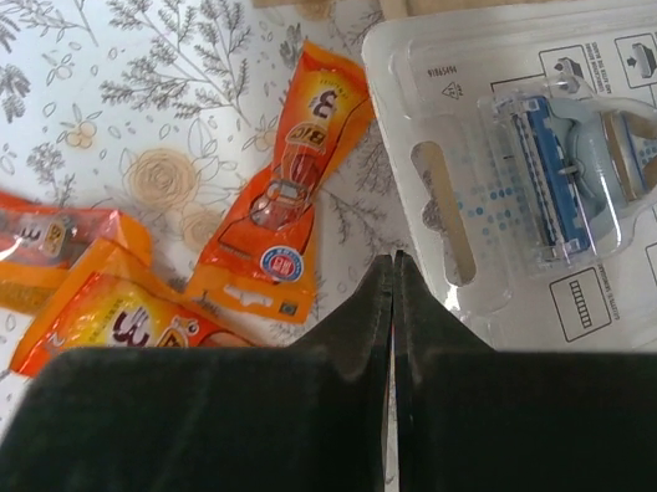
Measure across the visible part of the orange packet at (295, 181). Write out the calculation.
Real span ≈ 16.6 cm
Endpoints: (243, 311), (346, 59)
Span in the image = √((346 - 243)² + (311 - 59)²) = 272 px
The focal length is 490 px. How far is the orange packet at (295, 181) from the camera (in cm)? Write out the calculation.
Distance = focal length · real span / span in the image = 490 · 16.6 / 272 = 29.9 cm
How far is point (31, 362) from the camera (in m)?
0.24
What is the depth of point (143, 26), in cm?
30.7
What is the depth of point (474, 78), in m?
0.13
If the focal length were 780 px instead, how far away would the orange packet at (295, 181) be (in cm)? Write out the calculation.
Distance = focal length · real span / span in the image = 780 · 16.6 / 272 = 47.6 cm
